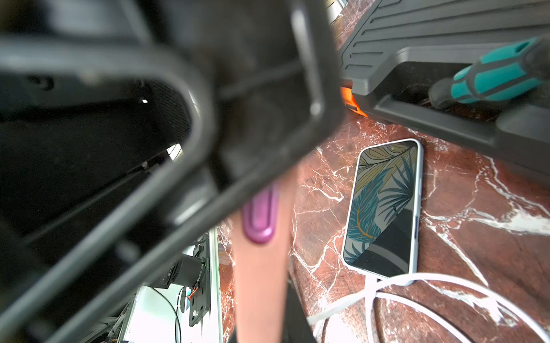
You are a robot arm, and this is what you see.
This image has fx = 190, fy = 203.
At what distance from the camera does the spot at (427,240) appear?
a) 0.086 metres
b) 0.186 metres
-> b) 0.186 metres
0.5 metres — is the spot at (354,320) closer than that to the camera?
a) No
b) Yes
-> b) Yes
Looking at this photo, would you say the spot at (428,151) is nearer to the camera than the spot at (461,232)?
a) Yes
b) No
-> b) No
By what amount is the spot at (422,267) deeper than the spot at (268,289)?
a) 0.412 metres
b) 0.236 metres
c) 0.135 metres
-> c) 0.135 metres
If I'm looking through this camera, how far away is the spot at (363,316)?
a) 0.198 metres
b) 0.126 metres
c) 0.081 metres
d) 0.052 metres
-> a) 0.198 metres
Please compute the straight-line distance between the spot at (427,240) and the spot at (461,232).
a) 0.009 metres
b) 0.015 metres
c) 0.046 metres
d) 0.027 metres
-> d) 0.027 metres
